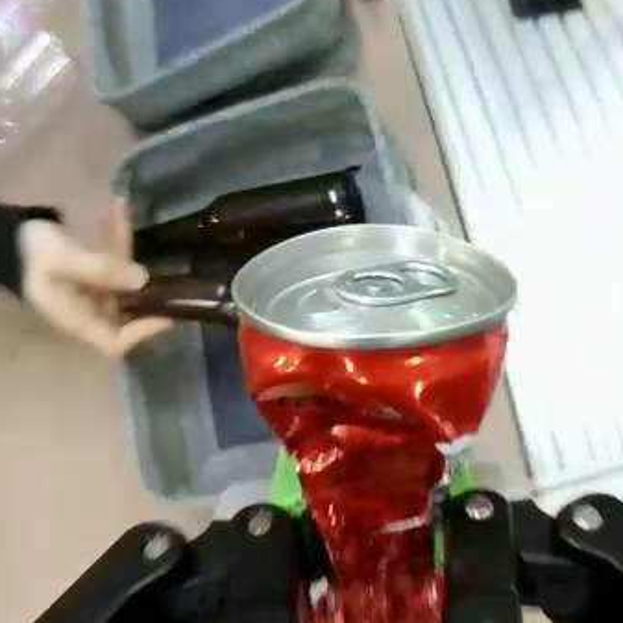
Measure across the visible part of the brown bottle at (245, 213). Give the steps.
Physical size ≈ 4.4 cm
Edges: (241, 190), (252, 245)
Size in the image = √((252 − 241)² + (245 − 190)²) = 56 px
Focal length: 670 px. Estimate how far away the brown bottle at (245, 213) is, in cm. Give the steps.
Distance = focal length × physical size ÷ size in the image = 670 × 4.4 ÷ 56 = 52.6 cm
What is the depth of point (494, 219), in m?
0.661
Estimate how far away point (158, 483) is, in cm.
44.6
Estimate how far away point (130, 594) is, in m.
0.096
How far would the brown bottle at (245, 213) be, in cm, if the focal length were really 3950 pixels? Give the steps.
Distance = focal length × physical size ÷ size in the image = 3950 × 4.4 ÷ 56 = 310.4 cm
